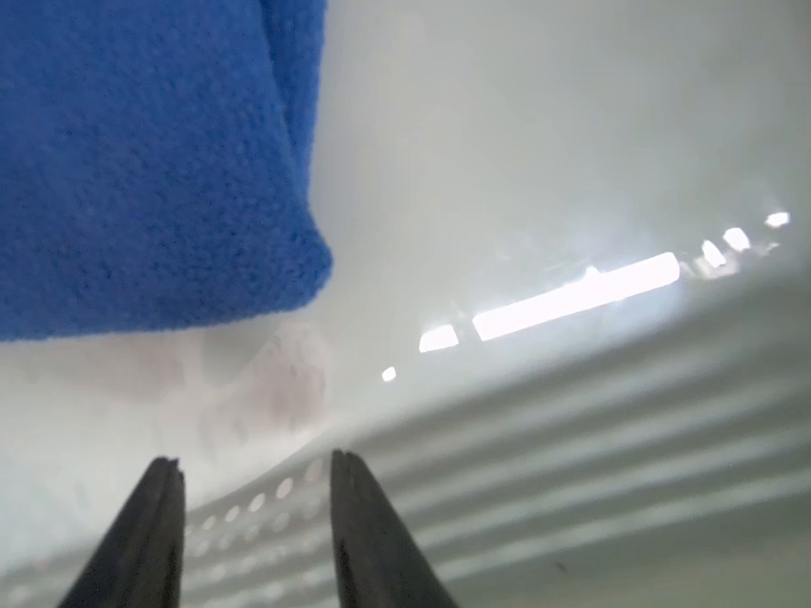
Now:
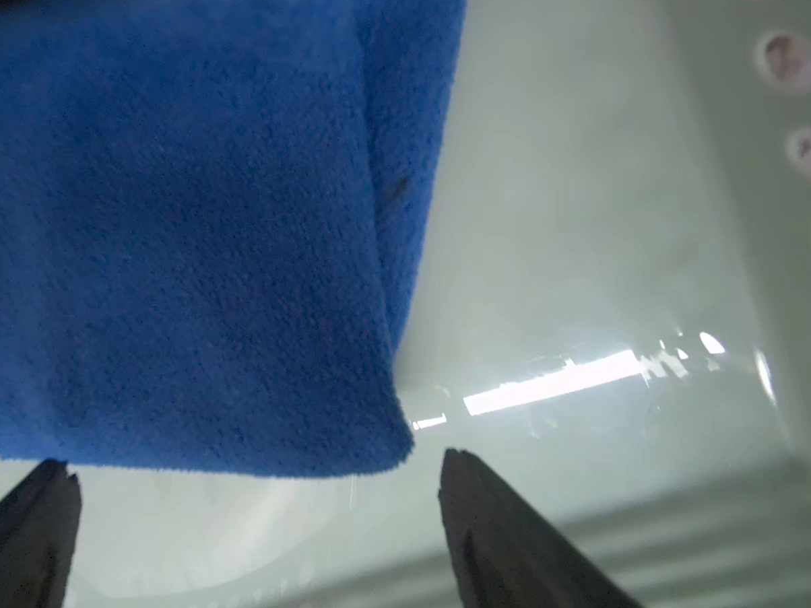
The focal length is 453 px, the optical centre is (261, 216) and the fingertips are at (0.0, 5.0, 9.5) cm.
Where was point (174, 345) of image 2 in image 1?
[10, 159]
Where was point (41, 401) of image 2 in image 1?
out of view
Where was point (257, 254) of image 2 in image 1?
[86, 2]
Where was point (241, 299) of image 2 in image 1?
[74, 72]
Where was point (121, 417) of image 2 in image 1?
out of view
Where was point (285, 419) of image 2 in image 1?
[153, 236]
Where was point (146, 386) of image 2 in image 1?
out of view
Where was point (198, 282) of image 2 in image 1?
[20, 60]
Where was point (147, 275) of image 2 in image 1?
out of view
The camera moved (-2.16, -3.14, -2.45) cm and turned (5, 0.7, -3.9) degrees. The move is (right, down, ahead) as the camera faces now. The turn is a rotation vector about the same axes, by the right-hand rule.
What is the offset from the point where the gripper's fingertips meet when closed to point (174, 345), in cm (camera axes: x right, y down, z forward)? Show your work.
Same point in image 1: (10, 159)
Lens distortion: small
Without the rotation = (10, 159) rotated by (-5, -0.7, 3.9) degrees = (8, 181)
Parallax in x = 8 - 174 = -166 px
Pixels from centre = 8 - 261 = -253 px
Depth = (focal length * move right - pixels from centre * move ahead) / parallax = (453 * (-2.16) - (-253) * (-2.45)) / (-166) = (-978.48 - 619.85) / (-166) = -1598.33 / (-166) = 9.6 cm
Right of the camera: about -1.8 cm
Down from the camera: about 2.5 cm
Offset = (right, down, depth) - fingertips = (-1.8, 2.5, 9.6) - (0.0, 5.0, 9.5) = (-1.8, -2.5, 0.1) cm
If I closed now, would that point be between the fingertips? no
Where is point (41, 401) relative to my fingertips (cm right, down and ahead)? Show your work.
Same point in image 1: out of view, so can't triangulate
Depth: about 10.7 cm
Right of the camera: about -5.2 cm
Down from the camera: about 4.1 cm
Offset = (right, down, depth) - fingertips = (-5.2, 4.1, 10.7) - (0.0, 5.0, 9.5) = (-5.2, -0.9, 1.2) cm
If I closed now, would that point be between the fingertips? no
